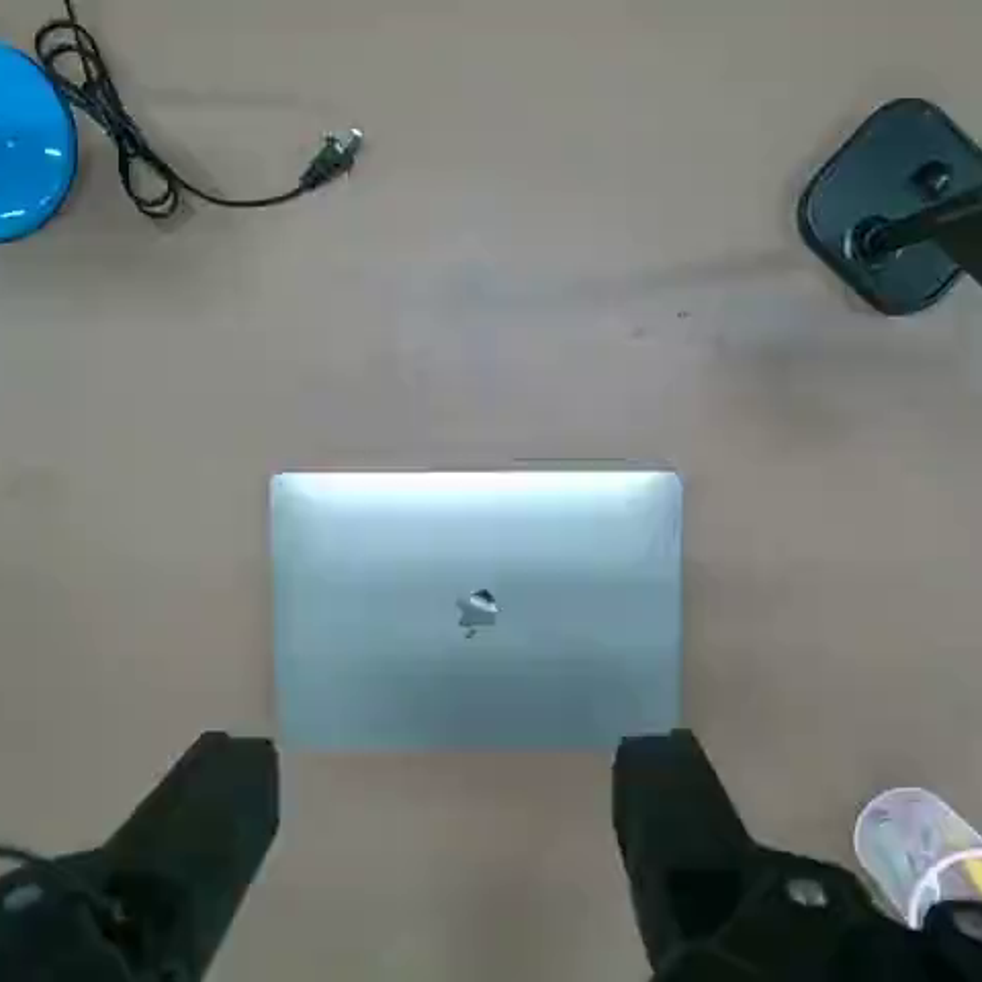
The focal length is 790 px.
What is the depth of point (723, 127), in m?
0.564
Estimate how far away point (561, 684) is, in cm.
60.0
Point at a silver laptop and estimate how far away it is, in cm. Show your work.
Pixel: (498, 608)
Edges: (275, 612), (680, 608)
Apparent span = √((680 − 275)² + (612 − 608)²) = 405 px
Real span ≈ 30.4 cm
Distance = focal length × real span / apparent span = 790 × 30.4 / 405 = 59.3 cm
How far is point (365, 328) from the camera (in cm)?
58.0
